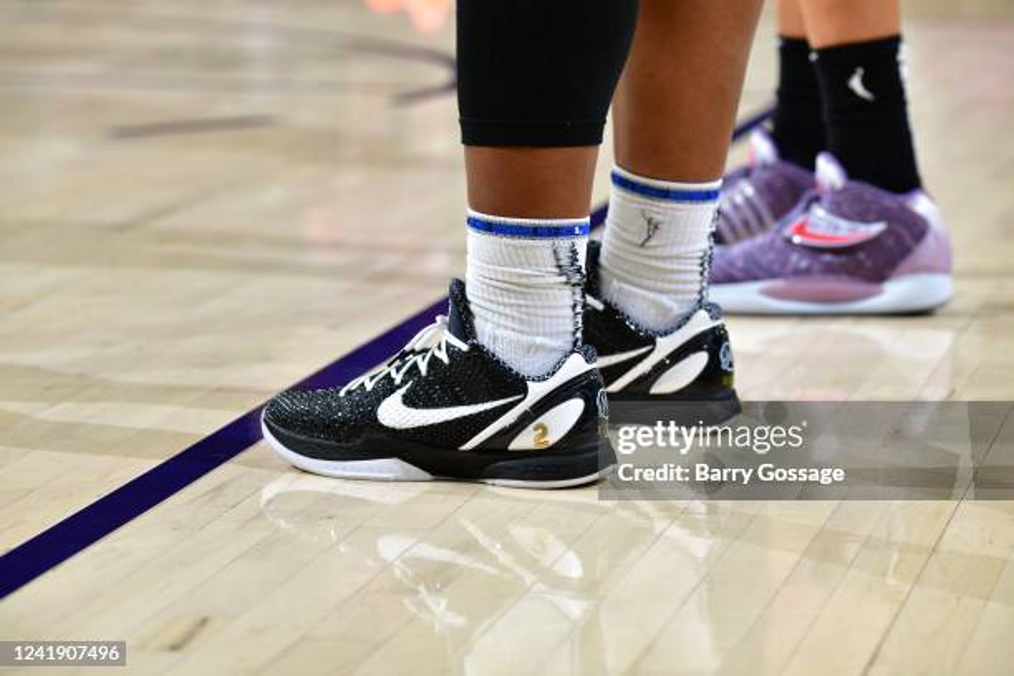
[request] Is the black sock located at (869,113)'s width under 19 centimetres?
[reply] Yep
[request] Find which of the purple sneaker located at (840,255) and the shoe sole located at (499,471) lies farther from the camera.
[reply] the purple sneaker
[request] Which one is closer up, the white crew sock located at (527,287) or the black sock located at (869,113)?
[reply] Should be the white crew sock.
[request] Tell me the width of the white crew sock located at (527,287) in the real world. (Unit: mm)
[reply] Maybe 97 millimetres.
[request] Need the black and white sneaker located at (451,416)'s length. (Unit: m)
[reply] My estimate is 0.284 metres.
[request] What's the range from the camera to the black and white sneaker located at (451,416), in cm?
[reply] Roughly 218.1 centimetres.
